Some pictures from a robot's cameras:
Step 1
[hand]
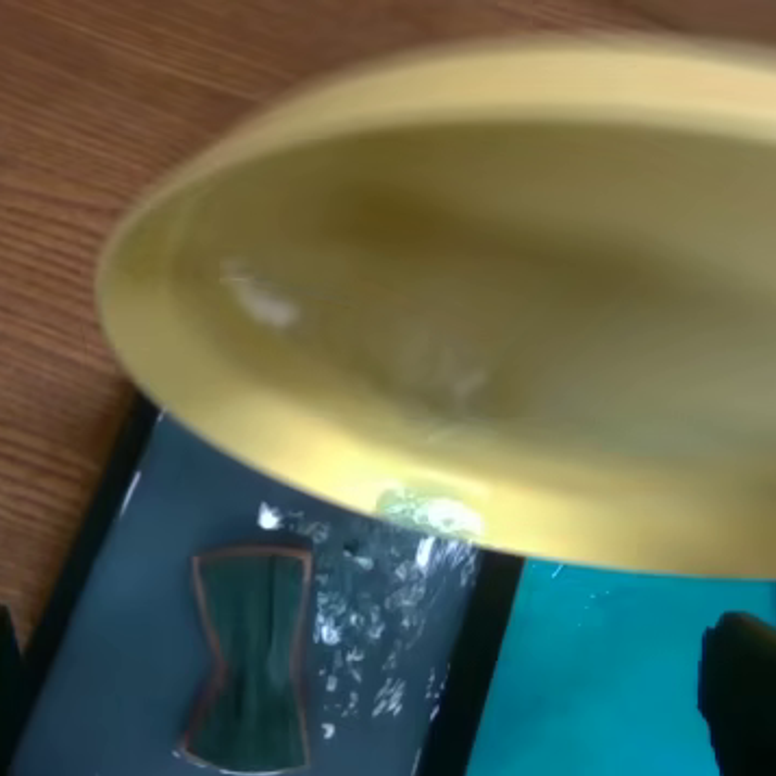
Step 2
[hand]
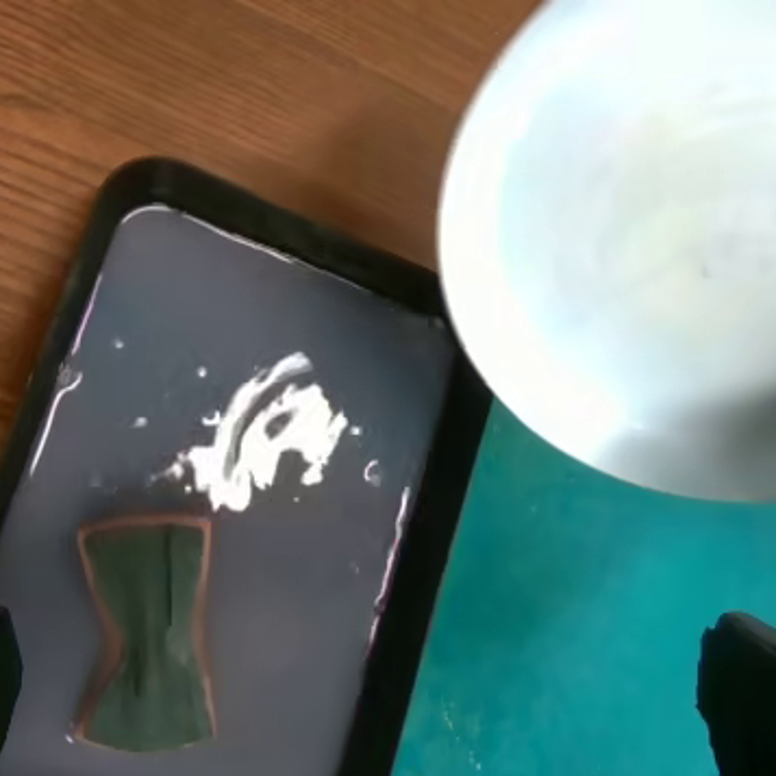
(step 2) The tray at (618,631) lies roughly 33 cm from the fingertips.
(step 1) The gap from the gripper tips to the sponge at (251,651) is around 24 cm.
